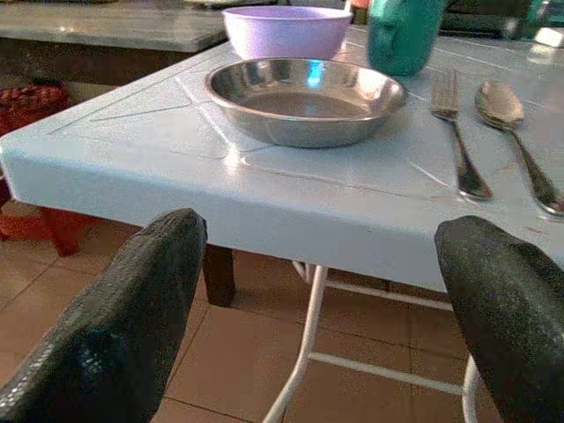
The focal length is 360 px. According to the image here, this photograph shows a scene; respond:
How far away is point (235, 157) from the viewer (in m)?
0.234

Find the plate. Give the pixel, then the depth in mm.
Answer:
(305, 100), 323 mm

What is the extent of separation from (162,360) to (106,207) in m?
0.176

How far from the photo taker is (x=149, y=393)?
67 millimetres

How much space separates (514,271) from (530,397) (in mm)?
22

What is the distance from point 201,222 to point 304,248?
0.100 m

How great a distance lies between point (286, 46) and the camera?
35.1 cm

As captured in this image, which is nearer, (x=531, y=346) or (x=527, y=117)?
(x=531, y=346)

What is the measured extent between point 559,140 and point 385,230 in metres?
0.202

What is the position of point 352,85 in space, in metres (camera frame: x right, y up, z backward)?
(0.065, 0.112, -0.328)

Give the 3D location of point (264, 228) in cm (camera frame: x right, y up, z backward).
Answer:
(-0.9, -1.2, -19.6)

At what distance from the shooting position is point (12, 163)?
231 mm

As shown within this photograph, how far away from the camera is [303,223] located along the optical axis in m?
0.188

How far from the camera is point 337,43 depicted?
14.24 inches

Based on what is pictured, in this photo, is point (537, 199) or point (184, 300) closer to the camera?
point (184, 300)

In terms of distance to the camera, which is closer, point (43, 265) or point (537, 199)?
point (537, 199)

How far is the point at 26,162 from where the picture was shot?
227mm

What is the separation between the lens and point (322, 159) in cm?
23.4
